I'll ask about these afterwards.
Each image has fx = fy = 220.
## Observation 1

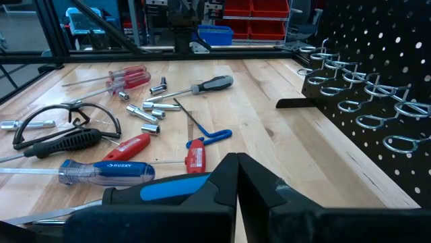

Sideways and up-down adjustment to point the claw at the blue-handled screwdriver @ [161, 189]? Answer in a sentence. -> Translate 6.6 centimeters left and 8.6 centimeters down.
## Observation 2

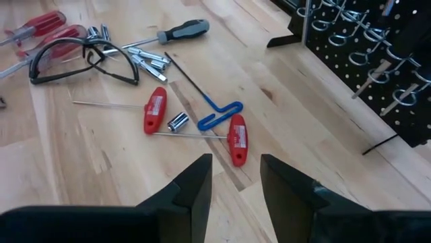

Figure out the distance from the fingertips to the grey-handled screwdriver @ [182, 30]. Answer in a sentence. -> That's about 34.6 centimeters.
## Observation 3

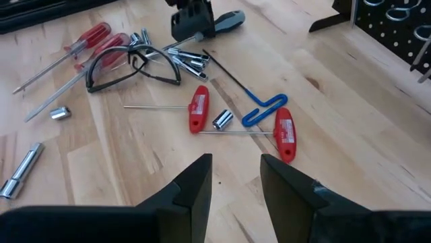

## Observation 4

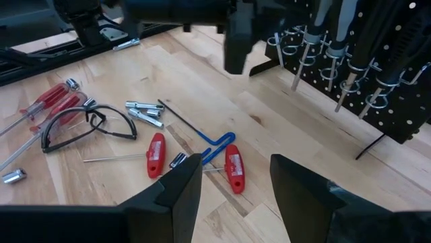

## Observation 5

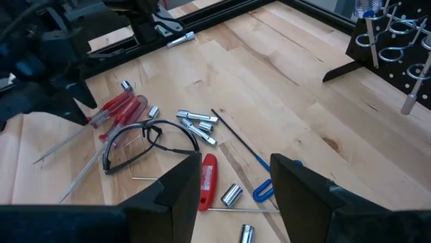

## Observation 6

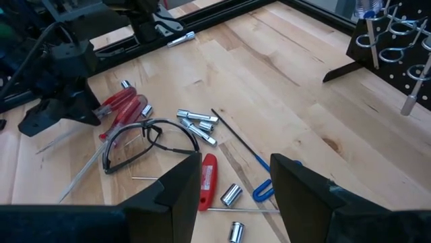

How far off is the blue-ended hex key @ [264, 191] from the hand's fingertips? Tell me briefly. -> 18.7 centimeters, roughly.
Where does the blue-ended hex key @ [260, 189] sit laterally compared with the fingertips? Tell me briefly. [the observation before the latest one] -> For the blue-ended hex key @ [260, 189]: 4.5 centimeters right.
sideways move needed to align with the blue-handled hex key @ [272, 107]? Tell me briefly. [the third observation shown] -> 6.7 centimeters right or so.
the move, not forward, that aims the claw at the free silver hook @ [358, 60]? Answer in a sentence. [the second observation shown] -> Translate 19.9 centimeters right and 3.1 centimeters up.
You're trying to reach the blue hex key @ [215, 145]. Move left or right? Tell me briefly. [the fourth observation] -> My answer: left.
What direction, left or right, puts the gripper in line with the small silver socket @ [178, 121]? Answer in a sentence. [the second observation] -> It's left for the small silver socket @ [178, 121].
